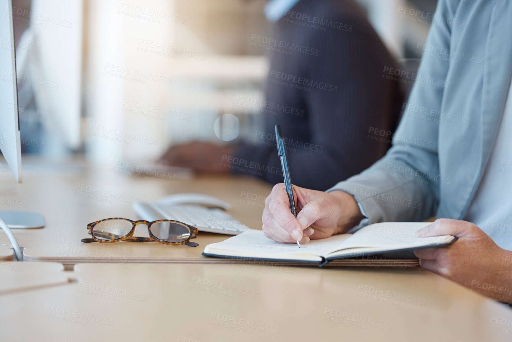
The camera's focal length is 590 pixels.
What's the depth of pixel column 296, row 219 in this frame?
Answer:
About 0.635 m
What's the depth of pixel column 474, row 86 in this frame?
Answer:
About 0.784 m
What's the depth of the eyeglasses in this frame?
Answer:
About 0.668 m
